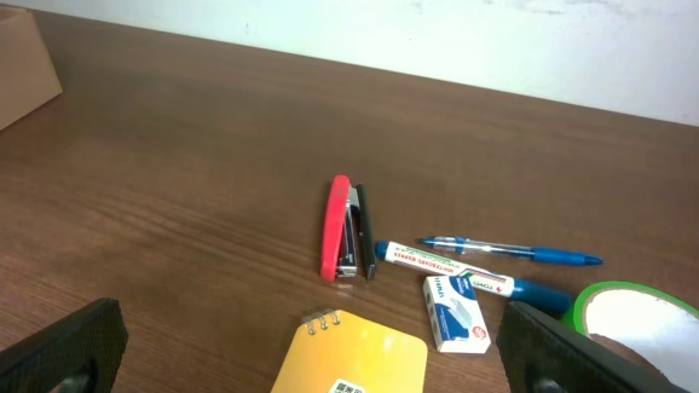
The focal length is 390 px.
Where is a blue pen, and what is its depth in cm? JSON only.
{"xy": [457, 246], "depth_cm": 31.7}
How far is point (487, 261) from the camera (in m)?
0.313
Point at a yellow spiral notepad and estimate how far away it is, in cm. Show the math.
Position in the image: (350, 356)
Opposite edges: (288, 351), (426, 351)
Span in pixels = 426 − 288 = 138 px
Real span ≈ 8.4 cm
Distance from the camera = focal length × real span ÷ span in pixels = 390 × 8.4 ÷ 138 = 23.7 cm
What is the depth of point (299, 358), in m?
0.232
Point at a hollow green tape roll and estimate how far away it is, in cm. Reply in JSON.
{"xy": [622, 310], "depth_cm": 24.5}
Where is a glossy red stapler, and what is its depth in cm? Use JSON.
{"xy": [347, 203], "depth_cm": 33.2}
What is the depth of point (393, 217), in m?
0.350
